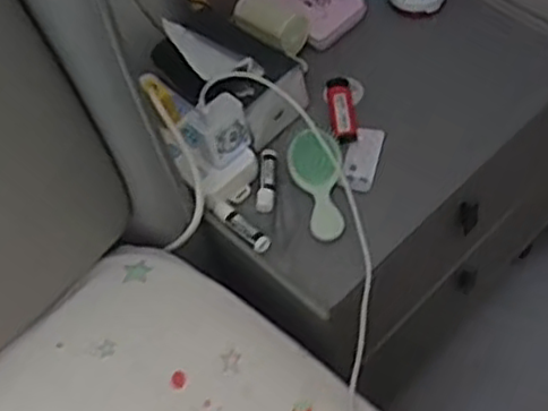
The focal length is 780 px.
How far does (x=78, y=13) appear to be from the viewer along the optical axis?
1.741 ft

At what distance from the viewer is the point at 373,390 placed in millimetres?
1198

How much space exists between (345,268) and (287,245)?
0.202ft

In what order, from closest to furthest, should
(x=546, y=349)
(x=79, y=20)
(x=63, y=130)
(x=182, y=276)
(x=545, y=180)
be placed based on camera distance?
1. (x=79, y=20)
2. (x=63, y=130)
3. (x=182, y=276)
4. (x=545, y=180)
5. (x=546, y=349)

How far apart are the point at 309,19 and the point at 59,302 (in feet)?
1.366

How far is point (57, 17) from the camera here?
21.05 inches

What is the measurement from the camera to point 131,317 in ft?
2.238

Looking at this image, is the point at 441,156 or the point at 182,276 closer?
the point at 182,276

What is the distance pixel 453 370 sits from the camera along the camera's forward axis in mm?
1159

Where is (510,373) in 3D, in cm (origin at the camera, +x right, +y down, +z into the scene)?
(35.2, 25.0, 113.6)

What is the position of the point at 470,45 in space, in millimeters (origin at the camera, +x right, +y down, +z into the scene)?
(222, -180, 874)

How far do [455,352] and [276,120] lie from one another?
0.525 m

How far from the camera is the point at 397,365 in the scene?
3.856ft

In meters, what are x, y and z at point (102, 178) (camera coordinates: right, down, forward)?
(-0.140, -0.022, 0.661)

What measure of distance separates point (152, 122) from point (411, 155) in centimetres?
35.6

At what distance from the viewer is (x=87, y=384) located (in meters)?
0.655

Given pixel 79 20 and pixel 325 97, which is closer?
pixel 79 20

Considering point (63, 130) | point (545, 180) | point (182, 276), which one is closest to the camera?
point (63, 130)

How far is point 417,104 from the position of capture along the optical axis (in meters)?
0.869

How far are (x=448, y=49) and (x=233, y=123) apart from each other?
11.18 inches

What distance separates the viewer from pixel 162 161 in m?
0.670

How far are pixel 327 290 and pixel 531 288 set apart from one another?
1.527 ft

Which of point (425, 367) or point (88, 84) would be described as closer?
point (88, 84)
